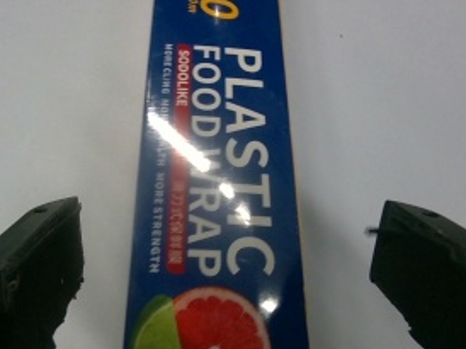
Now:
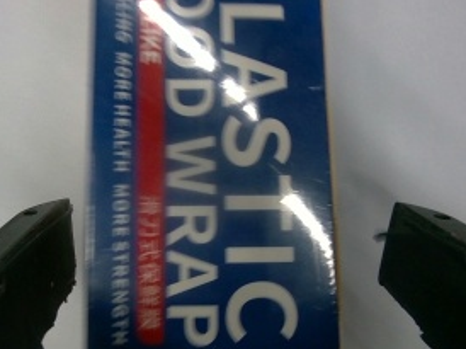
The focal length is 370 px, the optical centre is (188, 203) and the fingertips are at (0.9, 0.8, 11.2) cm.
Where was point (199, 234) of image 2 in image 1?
[209, 205]
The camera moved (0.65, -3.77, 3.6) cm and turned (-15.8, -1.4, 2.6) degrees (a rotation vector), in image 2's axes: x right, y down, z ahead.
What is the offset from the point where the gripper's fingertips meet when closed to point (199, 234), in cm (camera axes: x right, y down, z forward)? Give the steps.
Same point in image 1: (209, 205)
Lens distortion: small
Corrected for the turn = (209, 205) rotated by (15.8, 1.4, -2.6) degrees = (217, 99)
Shift in y = 99 - 234 = -135 px
Pixels from centre = 99 - 203 = -104 px
Depth = (focal length * move down - pixels from centre * move ahead) / shift = (370 * (-3.77) - (-104) * 3.6) / (-135) = (-1394.9 - (-374.4)) / (-135) = -1020.5 / (-135) = 7.6 cm
Right of the camera = (x - centre x) * depth / focal length = (199 - 188) * 7.6 / 370 = 0.2 cm
Down from the camera = (y - centre y) * depth / focal length = (234 - 203) * 7.6 / 370 = 0.6 cm
From the fingertips = (right, down, depth) - fingertips = (0.2, 0.6, 7.6) - (0.9, 0.8, 11.2) = (-0.7, -0.2, -3.6) cm
Between the fingers? maybe
